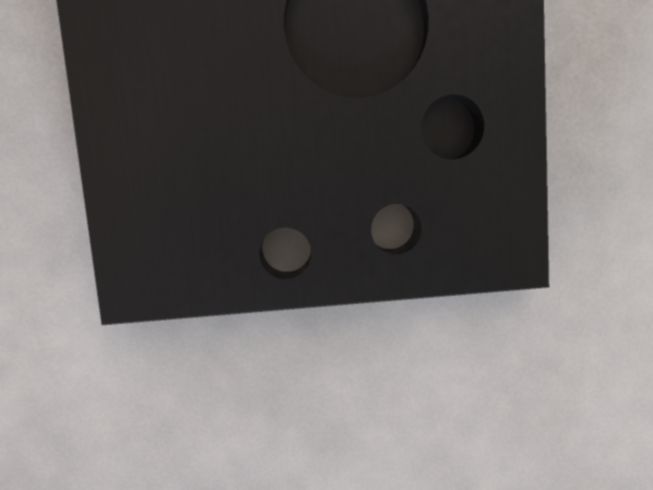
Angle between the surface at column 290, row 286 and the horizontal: 0 deg
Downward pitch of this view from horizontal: 82 deg
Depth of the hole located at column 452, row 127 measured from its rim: 0.8 centimetres
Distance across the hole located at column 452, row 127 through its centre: 1.5 centimetres
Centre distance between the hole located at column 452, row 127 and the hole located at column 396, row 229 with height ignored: 2.7 centimetres
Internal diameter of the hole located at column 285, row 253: 1.2 centimetres
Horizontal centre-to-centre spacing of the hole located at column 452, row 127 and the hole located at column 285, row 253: 5.0 centimetres
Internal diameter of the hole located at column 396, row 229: 1.2 centimetres
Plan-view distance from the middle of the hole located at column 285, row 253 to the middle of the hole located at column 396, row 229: 2.7 centimetres
